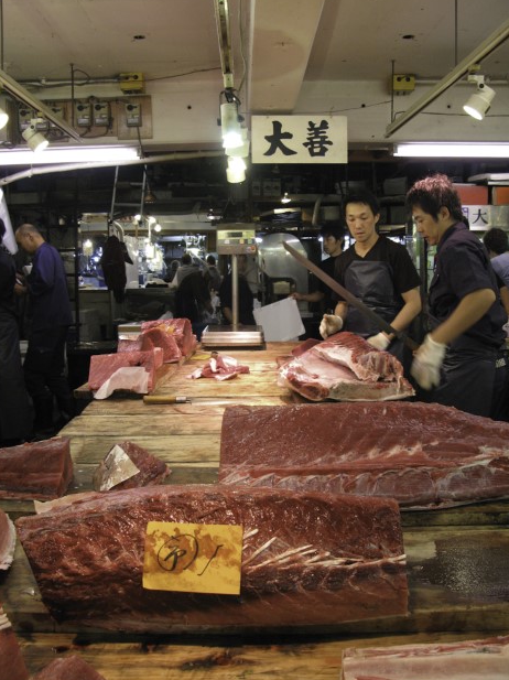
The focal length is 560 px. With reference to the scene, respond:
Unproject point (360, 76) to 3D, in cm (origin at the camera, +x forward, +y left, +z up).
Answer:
(808, -155, 384)

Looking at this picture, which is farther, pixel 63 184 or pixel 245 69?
pixel 63 184

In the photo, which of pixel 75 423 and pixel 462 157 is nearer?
pixel 75 423

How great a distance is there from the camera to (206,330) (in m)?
6.68

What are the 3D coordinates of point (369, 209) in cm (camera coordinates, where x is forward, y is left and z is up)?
(504, -105, 118)

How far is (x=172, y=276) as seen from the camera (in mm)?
15323

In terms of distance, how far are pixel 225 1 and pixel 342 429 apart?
3.22m

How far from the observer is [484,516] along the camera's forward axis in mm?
2007

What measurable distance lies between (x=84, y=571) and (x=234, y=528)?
41 cm

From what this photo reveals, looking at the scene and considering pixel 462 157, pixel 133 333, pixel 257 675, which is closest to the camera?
pixel 257 675

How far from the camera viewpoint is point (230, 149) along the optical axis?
6.16 metres

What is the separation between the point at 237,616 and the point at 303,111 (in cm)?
799

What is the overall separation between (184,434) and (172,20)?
530cm

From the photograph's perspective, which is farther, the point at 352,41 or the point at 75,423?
the point at 352,41

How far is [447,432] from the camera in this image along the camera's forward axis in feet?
7.57

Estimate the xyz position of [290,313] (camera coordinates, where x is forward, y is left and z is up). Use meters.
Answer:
(8.73, -0.56, 0.42)

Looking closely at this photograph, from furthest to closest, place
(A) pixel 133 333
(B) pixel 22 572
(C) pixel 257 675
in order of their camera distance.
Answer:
(A) pixel 133 333, (B) pixel 22 572, (C) pixel 257 675

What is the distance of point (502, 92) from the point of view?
8.29 m

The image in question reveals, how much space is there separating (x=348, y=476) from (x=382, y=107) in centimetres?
753

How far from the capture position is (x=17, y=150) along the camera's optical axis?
25.7 ft

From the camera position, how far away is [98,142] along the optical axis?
8239 mm

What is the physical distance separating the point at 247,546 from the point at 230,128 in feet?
16.3

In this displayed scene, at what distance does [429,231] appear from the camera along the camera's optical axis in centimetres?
403
